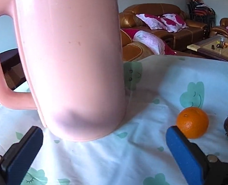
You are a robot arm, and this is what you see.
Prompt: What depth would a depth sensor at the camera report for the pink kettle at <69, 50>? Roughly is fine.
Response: Around 0.13m

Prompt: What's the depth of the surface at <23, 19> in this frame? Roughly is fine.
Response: Around 0.11m

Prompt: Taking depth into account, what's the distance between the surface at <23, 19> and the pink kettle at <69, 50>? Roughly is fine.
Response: Around 0.06m

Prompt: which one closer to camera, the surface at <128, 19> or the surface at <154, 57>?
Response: The surface at <154, 57>

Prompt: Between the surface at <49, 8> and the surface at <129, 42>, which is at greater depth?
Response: The surface at <129, 42>

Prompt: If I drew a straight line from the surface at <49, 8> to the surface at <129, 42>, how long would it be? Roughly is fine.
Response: Around 0.99m

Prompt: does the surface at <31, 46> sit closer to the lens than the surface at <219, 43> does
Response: Yes

